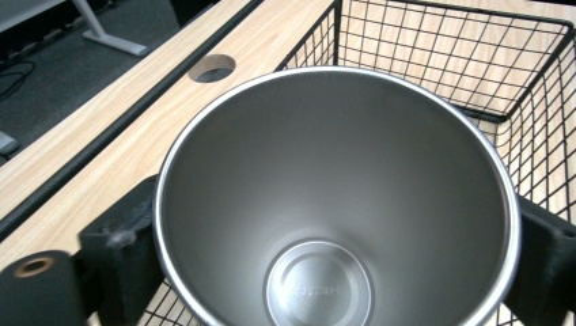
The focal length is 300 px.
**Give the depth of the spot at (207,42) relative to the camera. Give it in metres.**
0.338 m

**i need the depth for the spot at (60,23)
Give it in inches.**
71.6 in

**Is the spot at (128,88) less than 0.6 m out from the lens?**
yep

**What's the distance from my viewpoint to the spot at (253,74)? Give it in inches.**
11.6 in

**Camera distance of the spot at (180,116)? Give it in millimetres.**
267 mm

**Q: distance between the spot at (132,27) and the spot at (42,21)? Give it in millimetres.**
511 mm

